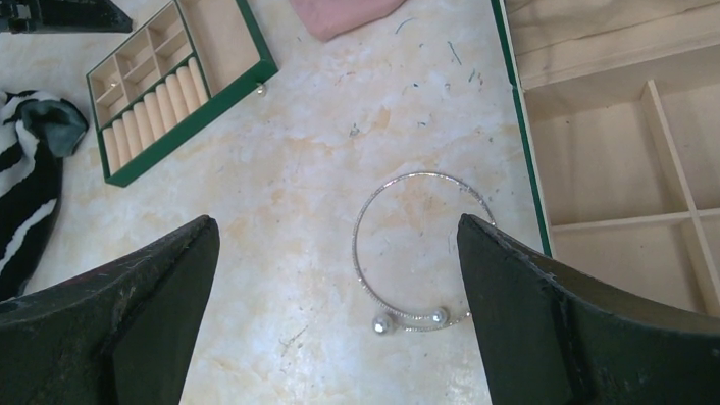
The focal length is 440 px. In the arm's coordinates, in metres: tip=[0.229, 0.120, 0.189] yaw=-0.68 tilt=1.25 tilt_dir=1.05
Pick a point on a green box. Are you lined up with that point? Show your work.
Green box: pixel (609, 140)
Spot straight below the gripper: (454, 273)
Gap right in the picture ≈ 0.107 m
Gap up in the picture ≈ 0.078 m
Picture right, in the arm's axes = (cos(yaw), sin(yaw)) = (cos(-0.68), sin(-0.68)) = (0.778, -0.629)
Picture up, in the arm's axes = (-sin(yaw), cos(yaw)) = (0.629, 0.778)
Move = gap right × picture right + gap up × picture up = 0.107 × (0.778, -0.629) + 0.078 × (0.629, 0.778) = (0.132, -0.007) m
Goal = tip + move = (0.229, 0.120) + (0.132, -0.007) = (0.361, 0.113) m
Distance to move = √(0.132² + (-0.007)²) = 0.132 m
Lined up (within 0.02 m)? 0.132 ≥ 0.02, so no
